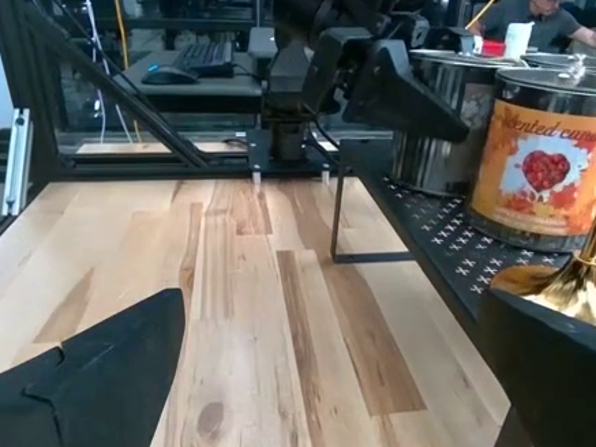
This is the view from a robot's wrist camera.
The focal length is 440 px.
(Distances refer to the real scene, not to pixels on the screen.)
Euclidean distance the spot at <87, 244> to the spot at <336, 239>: 11.1 in
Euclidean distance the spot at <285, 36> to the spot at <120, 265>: 11.2 in
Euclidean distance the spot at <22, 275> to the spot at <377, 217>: 16.4 in
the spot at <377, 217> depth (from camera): 23.3 in
